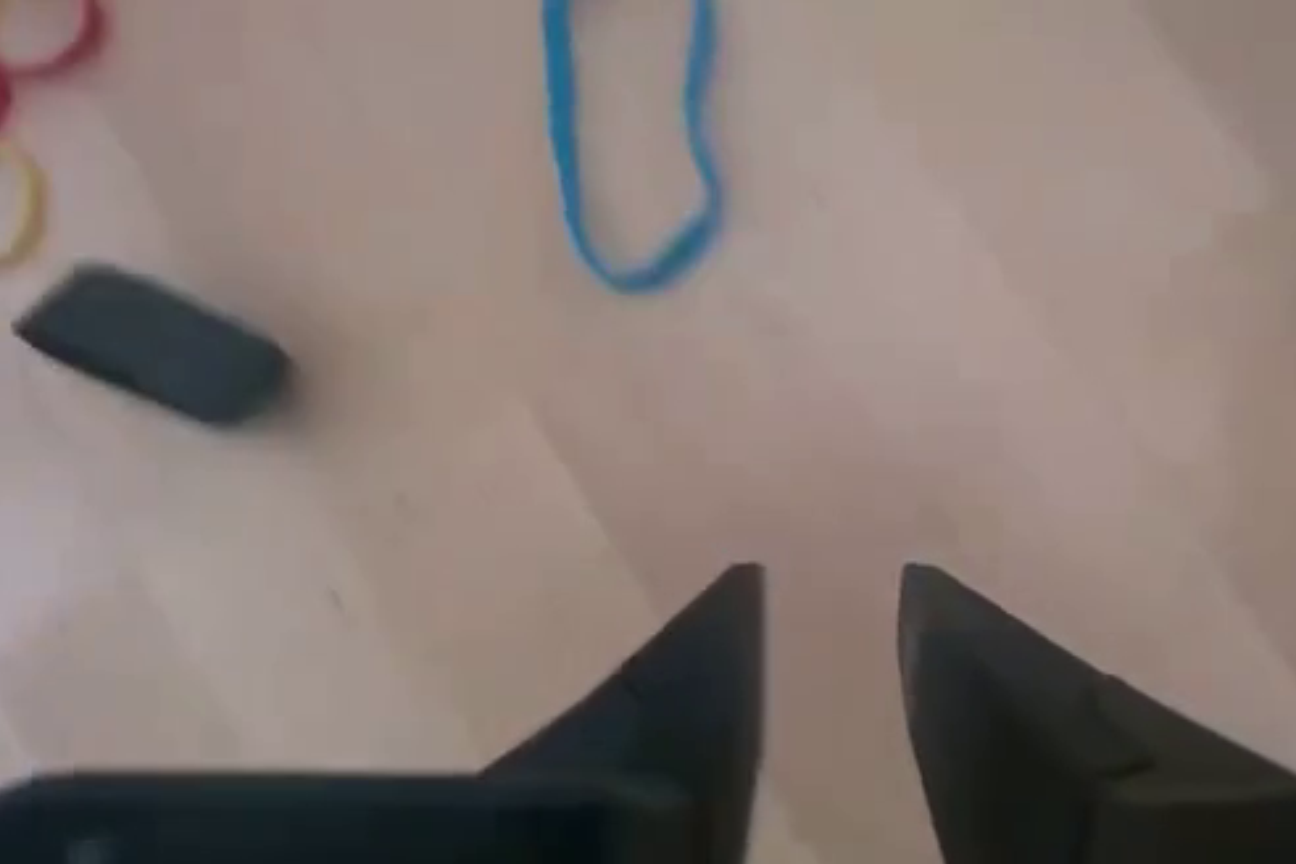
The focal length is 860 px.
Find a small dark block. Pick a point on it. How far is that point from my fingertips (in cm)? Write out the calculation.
Where the fingertips would meet: pixel (827, 617), depth ≈ 10.9 cm
Small dark block: pixel (156, 343), depth ≈ 17.0 cm
Ahead = object depth - fingertip depth = 17.0 - 10.9 = 6.1 cm
Right of the fingertips ≈ -12.8 cm
Down from the fingertips ≈ -4.4 cm
Total distance = √(ahead² + right² + down²) = √(6.1² + (-12.8)² + (-4.4)²) = 14.8 cm
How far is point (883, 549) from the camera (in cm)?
16.4
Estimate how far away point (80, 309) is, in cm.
17.1
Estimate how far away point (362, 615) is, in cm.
18.0
